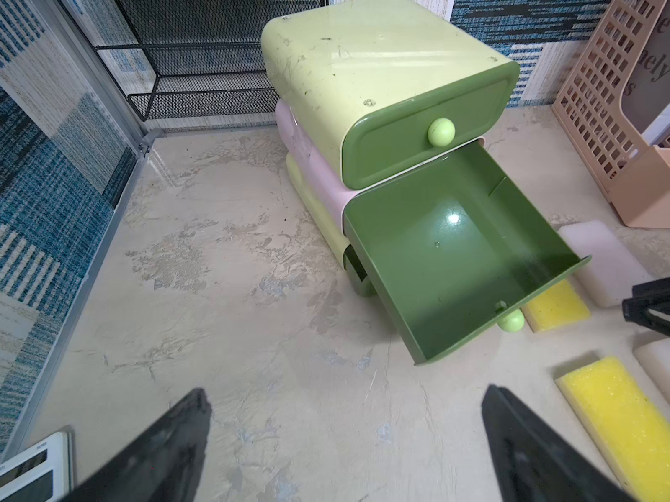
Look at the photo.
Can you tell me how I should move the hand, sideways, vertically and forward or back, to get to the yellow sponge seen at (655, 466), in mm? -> 290 mm to the right; 209 mm down; 87 mm forward.
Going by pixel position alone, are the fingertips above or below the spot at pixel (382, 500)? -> Above.
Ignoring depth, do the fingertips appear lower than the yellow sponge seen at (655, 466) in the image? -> No.
